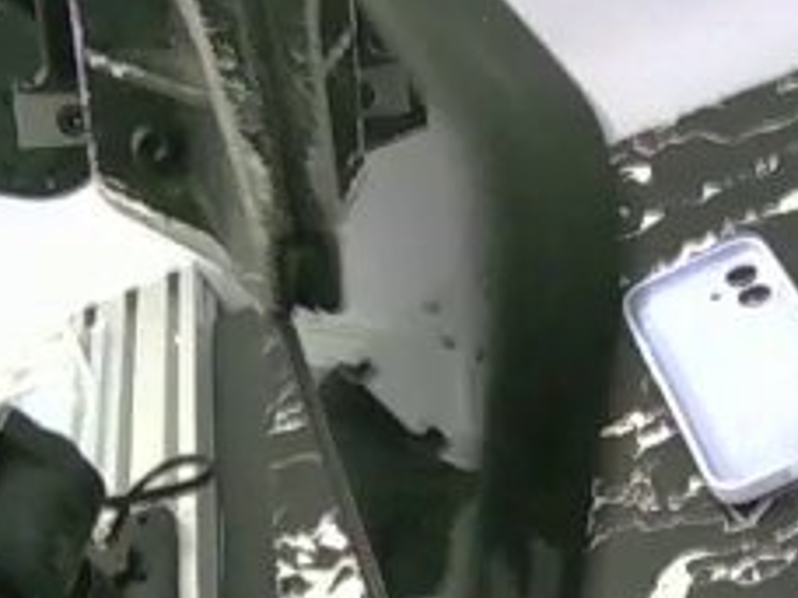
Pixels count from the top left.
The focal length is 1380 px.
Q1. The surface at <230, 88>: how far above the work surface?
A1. The surface at <230, 88> is 36.6 centimeters above the work surface.

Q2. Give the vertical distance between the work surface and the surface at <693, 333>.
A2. The surface at <693, 333> is 0.0 centimeters above the work surface.

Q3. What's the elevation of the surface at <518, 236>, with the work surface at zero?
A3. Measured up from the work surface, the surface at <518, 236> is at 39.4 centimeters.

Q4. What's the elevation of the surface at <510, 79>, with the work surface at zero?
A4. Measured up from the work surface, the surface at <510, 79> is at 40.0 centimeters.

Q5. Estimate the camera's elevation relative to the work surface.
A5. The lens's height over the work surface is 45.0 centimeters.

